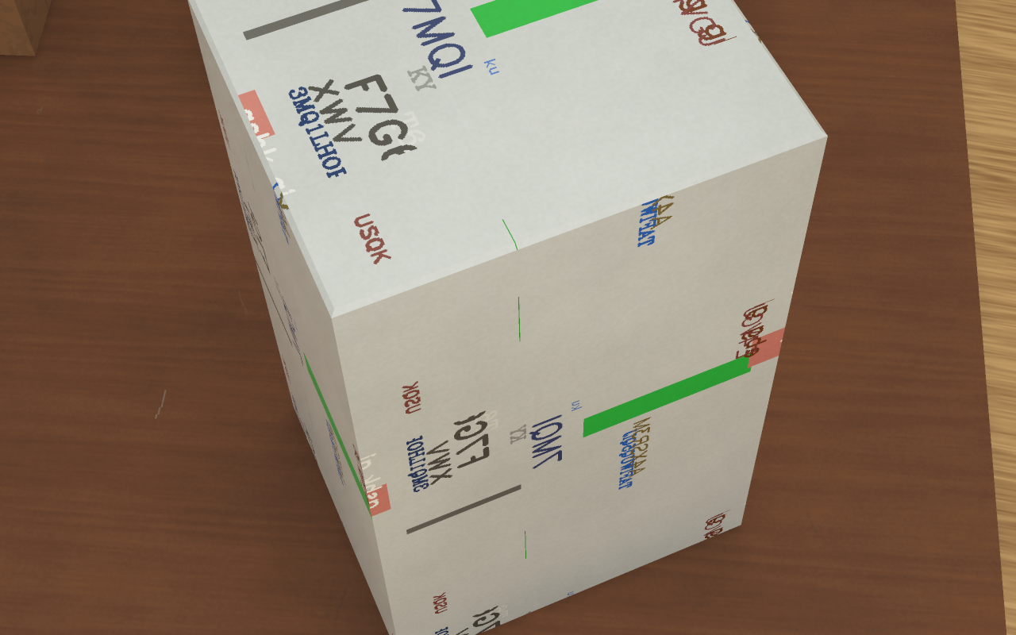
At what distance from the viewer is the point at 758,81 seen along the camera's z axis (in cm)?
24.8

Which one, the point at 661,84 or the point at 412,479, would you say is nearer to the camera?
the point at 661,84

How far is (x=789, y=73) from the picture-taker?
42.1 cm

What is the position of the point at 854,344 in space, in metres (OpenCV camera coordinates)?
(0.079, 0.006, 0.377)

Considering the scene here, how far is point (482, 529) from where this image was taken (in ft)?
0.99

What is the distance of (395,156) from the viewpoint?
241 millimetres

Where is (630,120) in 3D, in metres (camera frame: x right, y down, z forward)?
(0.018, -0.029, 0.244)

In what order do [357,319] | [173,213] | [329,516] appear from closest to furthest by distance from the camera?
[357,319], [329,516], [173,213]

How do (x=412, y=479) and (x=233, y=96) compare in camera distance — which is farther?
(x=412, y=479)

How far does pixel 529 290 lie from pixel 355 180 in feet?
0.10

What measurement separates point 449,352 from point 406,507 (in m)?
0.04

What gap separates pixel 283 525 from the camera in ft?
1.17

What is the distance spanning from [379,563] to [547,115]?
0.317 feet

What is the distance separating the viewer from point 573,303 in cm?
25.1

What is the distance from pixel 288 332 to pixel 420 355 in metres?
0.07

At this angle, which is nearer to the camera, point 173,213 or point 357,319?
point 357,319

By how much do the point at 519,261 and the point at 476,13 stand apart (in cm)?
4.4

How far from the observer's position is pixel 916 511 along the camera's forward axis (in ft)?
1.16

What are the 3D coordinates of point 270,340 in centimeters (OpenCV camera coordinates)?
(-5.4, 0.5, 38.1)

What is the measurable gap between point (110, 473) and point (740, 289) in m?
0.16

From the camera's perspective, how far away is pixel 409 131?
0.800 feet

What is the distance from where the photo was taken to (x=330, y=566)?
0.35 meters

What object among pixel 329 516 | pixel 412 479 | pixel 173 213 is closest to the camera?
pixel 412 479
